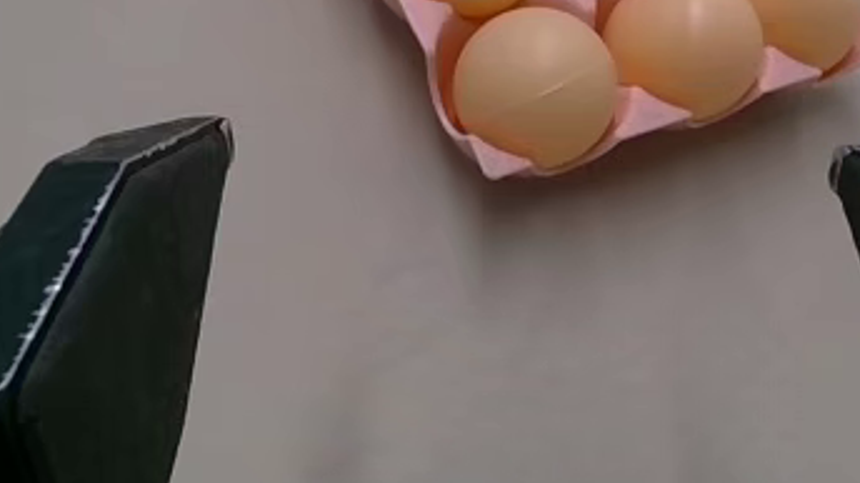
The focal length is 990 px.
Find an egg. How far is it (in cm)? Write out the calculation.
Position in the image: (536, 76)
Endpoints: (463, 46), (611, 120)
Apparent size = √((611 − 463)² + (120 − 46)²) = 165 px
True size ≈ 3.9 cm
Depth = focal length × true size ÷ apparent size = 990 × 3.9 ÷ 165 = 23.4 cm
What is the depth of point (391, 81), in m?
0.270
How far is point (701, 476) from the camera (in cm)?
21.4
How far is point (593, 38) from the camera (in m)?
0.237
